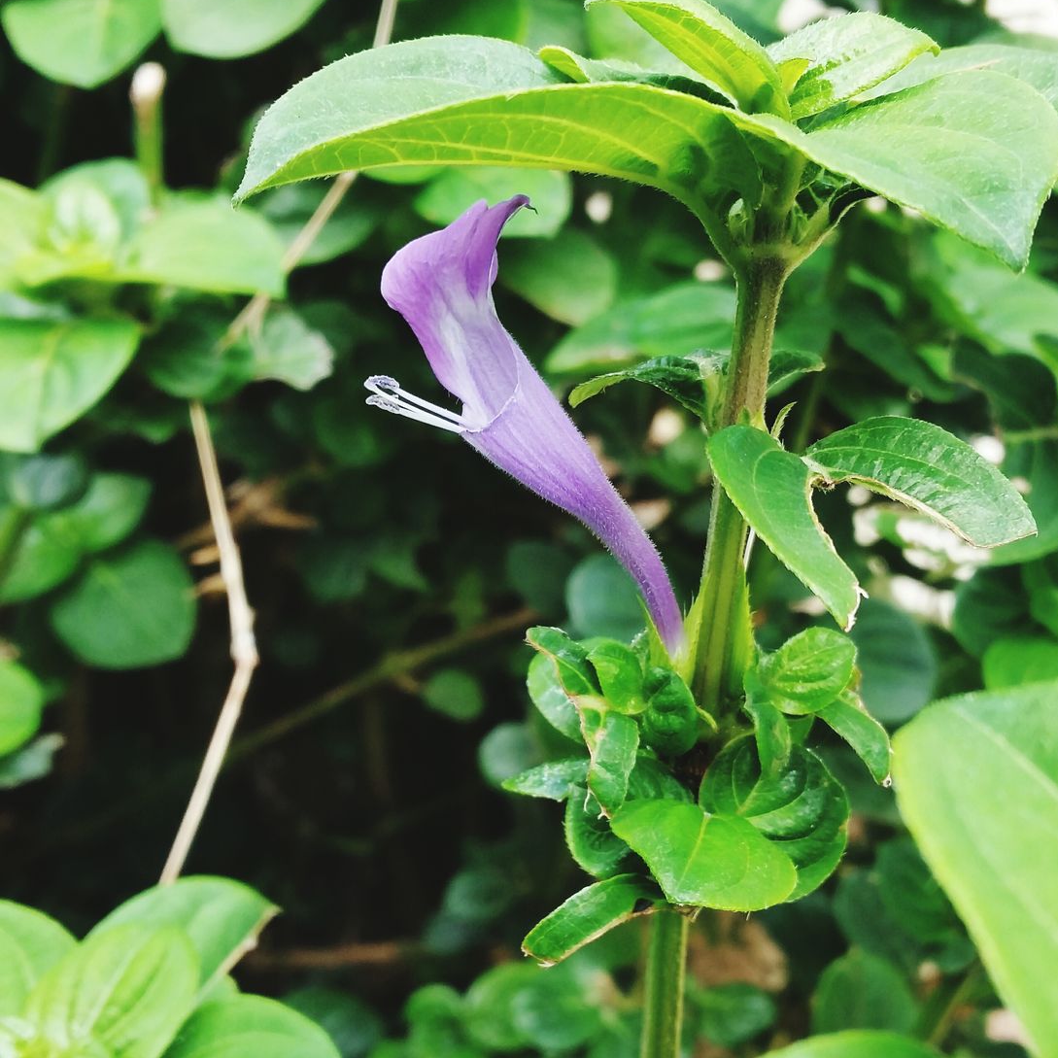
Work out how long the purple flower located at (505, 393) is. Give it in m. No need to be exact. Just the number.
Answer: 0.05
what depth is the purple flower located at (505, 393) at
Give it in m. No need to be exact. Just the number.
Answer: 0.20
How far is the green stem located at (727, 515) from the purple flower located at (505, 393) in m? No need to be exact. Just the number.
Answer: 0.03
